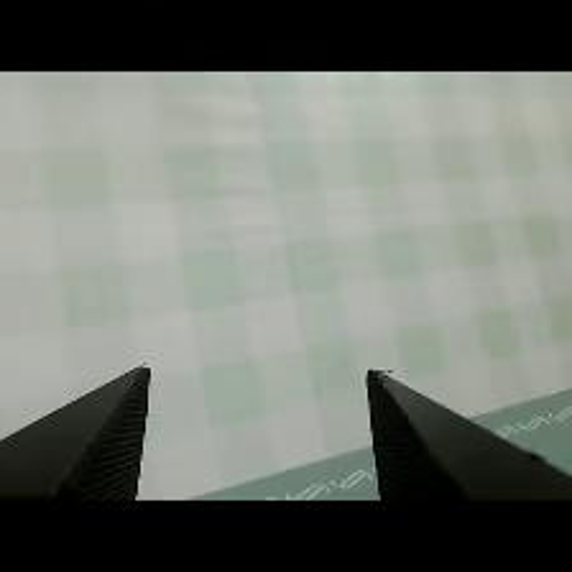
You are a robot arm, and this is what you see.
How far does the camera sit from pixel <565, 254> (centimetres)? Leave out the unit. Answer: 55.2
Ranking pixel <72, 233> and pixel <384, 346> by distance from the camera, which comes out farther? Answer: pixel <384, 346>
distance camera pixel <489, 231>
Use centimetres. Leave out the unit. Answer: 52.1
